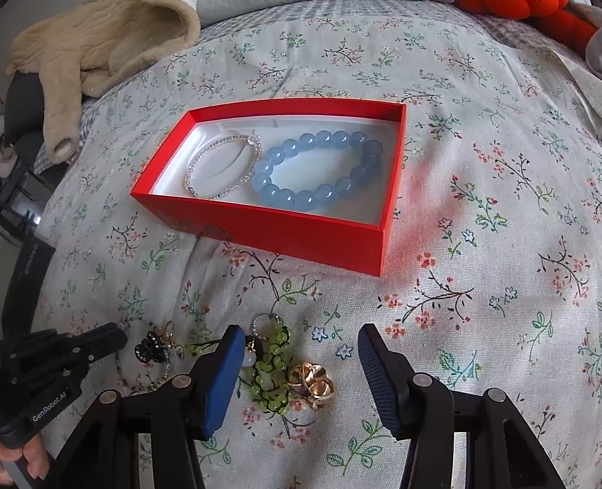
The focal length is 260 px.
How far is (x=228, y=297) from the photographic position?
16.4 cm

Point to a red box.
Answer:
[301, 235]

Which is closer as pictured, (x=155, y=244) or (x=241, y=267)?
(x=241, y=267)

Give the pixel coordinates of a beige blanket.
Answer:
[100, 39]

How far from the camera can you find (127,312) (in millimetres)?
190

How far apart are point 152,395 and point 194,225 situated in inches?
5.30

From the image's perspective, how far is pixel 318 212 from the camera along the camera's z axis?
0.132m

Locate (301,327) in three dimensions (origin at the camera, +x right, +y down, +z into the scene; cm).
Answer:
(0.0, 4.8, 14.7)

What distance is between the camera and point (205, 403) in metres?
0.065

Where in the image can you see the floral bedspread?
(515,261)

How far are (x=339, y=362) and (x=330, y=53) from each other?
366 mm

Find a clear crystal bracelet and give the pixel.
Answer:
(224,167)

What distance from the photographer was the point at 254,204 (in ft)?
0.492

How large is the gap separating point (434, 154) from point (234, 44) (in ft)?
1.187

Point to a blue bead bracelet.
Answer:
(323,167)

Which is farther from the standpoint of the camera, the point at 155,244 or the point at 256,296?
the point at 155,244

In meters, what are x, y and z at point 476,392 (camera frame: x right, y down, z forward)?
(0.100, 0.081, 0.107)

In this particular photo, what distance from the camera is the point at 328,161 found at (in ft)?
0.489

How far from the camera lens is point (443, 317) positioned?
130 mm

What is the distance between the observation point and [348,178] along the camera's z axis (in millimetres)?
134

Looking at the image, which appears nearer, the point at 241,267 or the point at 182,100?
the point at 241,267

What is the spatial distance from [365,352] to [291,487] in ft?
0.303
